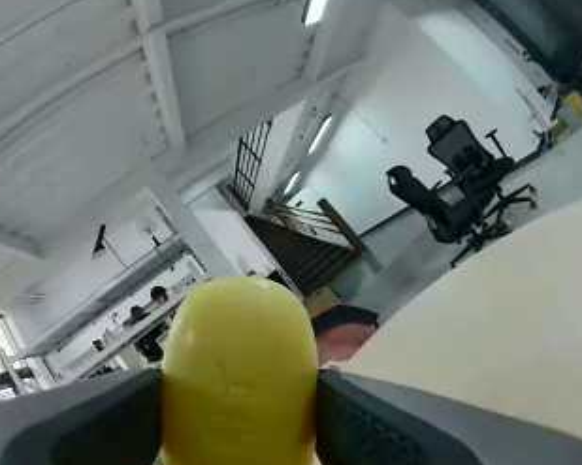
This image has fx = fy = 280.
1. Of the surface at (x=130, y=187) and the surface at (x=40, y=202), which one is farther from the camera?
surface at (x=130, y=187)
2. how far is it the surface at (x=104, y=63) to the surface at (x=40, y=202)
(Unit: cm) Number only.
144
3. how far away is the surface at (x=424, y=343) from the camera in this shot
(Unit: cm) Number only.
70
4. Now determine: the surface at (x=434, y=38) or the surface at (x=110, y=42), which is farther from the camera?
surface at (x=434, y=38)
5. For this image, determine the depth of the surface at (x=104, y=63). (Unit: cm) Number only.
152
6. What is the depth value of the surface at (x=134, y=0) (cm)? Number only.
129
